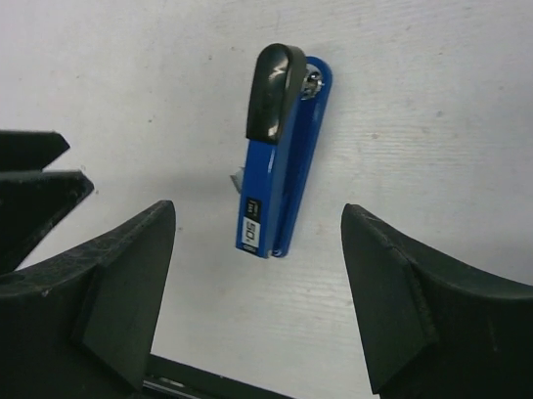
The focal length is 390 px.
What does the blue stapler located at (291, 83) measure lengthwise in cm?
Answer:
14.0 centimeters
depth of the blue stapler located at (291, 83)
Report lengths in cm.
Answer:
24.3 centimeters
